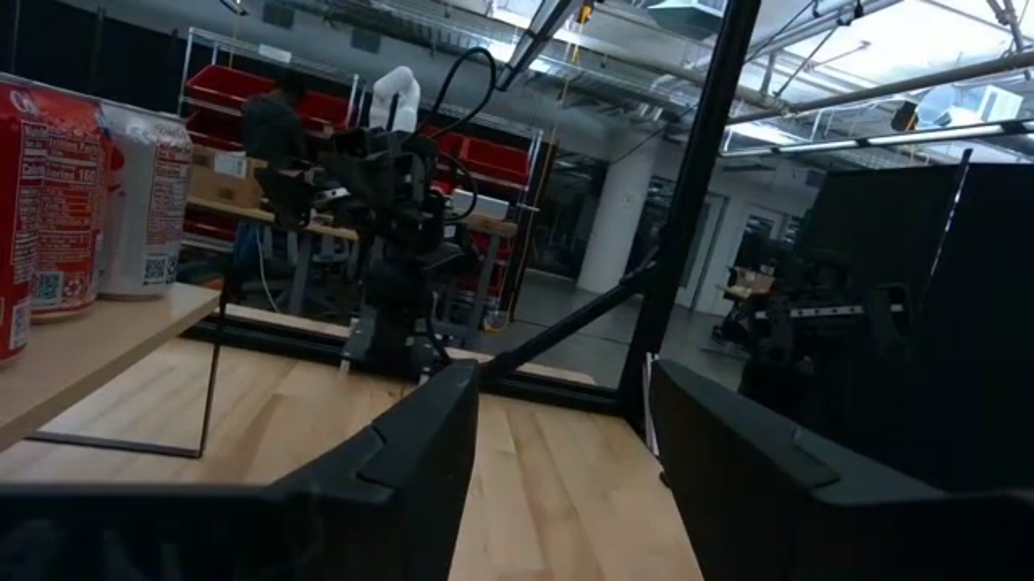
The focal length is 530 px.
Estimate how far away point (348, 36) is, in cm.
455.6
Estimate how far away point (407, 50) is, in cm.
466.2
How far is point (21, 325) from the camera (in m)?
0.23
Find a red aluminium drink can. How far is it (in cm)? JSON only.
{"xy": [67, 281], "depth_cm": 28.0}
